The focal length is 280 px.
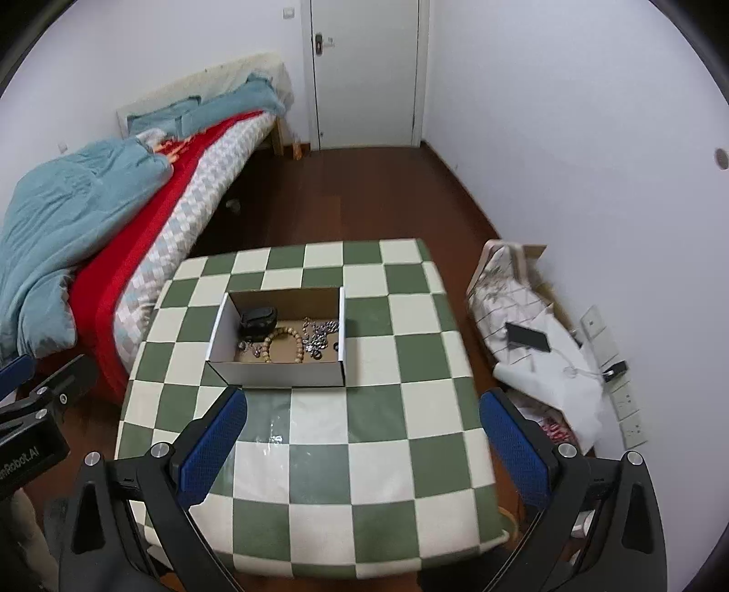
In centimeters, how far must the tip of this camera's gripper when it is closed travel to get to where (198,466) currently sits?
8.3

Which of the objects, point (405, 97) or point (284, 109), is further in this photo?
point (405, 97)

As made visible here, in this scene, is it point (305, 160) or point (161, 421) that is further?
point (305, 160)

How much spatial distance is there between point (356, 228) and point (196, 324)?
3.409ft

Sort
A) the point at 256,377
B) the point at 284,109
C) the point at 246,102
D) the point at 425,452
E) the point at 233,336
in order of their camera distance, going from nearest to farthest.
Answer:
1. the point at 425,452
2. the point at 256,377
3. the point at 233,336
4. the point at 246,102
5. the point at 284,109

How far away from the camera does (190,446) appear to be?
0.068 metres

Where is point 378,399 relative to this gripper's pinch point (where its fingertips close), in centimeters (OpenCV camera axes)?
(2.0, 8.5, 23.6)

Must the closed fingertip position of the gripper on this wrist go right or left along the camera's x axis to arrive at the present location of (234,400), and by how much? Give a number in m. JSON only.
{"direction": "left", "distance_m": 0.052}

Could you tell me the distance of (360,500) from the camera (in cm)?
28.0

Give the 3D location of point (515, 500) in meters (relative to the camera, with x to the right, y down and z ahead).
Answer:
(0.441, 0.555, 0.585)

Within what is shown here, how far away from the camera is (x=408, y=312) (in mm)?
458

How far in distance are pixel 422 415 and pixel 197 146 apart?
142.5 centimetres

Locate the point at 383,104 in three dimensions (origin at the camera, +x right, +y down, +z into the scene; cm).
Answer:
(16.0, -163.5, 180.3)

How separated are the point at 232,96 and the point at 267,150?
25.87 inches

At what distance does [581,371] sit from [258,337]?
77.6 centimetres

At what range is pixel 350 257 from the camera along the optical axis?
1.774 ft

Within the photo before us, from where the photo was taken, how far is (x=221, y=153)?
96.4 cm

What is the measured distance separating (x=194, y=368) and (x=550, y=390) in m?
0.741

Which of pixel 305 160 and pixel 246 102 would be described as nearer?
pixel 246 102

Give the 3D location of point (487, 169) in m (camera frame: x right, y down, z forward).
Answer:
(0.626, -0.707, 1.194)

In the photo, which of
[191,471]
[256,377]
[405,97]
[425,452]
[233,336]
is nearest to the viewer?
[191,471]

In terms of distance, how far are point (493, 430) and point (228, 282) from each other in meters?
0.525

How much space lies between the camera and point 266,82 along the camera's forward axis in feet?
4.735

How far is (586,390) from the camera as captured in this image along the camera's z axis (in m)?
0.526

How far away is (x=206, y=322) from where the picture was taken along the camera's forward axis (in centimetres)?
44.3

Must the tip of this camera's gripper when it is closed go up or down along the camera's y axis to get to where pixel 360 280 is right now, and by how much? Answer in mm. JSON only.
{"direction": "up", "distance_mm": 87}

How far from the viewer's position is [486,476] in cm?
29.1
